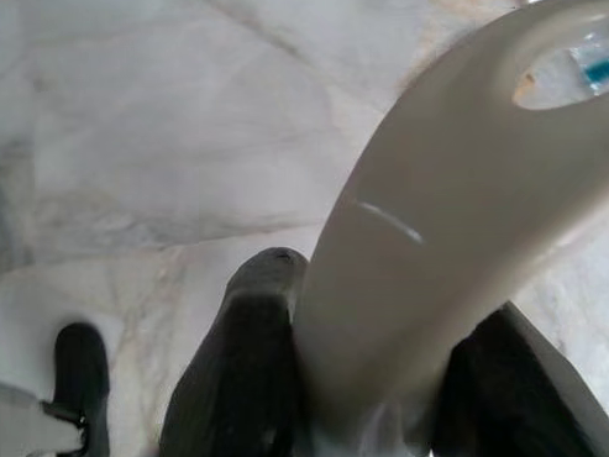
Q1. Which is closest to the camera between the surface at (356, 448) and the surface at (554, 79)?
A1. the surface at (356, 448)

Q2. Which is closest to the camera between the surface at (387, 427) and the surface at (22, 213)?
A2. the surface at (387, 427)

Q3. How far does the surface at (30, 137) lie from the point of view of this shot, in centimeters?
A3. about 68.9cm

Q4. What is the depth value of the surface at (332, 16), in centimeters?
A4. about 68.8cm

Q5. How far is the surface at (327, 59) from me, looking through this camera, in centimeters?
A5. about 68.4cm

